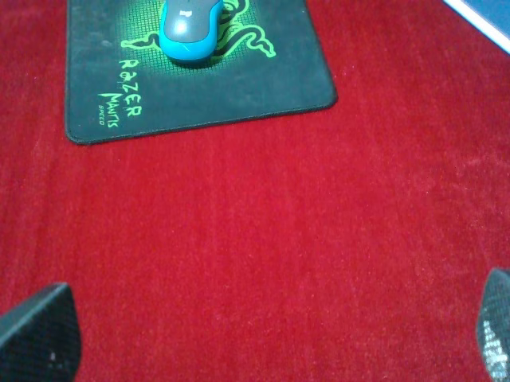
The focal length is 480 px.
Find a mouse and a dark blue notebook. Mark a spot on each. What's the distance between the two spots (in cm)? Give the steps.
Mouse: pixel (190, 21), depth ≈ 45.0 cm
Dark blue notebook: pixel (488, 15), depth ≈ 48.9 cm
Difference across the image ≈ 29.4 cm
Depth difference = 48.9 - 45.0 = 3.9 cm
Straight-line distance = √(difference across the image² + depth difference²) = √(29.4² + 3.9²) = 29.7 cm
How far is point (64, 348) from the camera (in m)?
0.104
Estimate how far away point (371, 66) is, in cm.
47.4
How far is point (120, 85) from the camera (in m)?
0.456
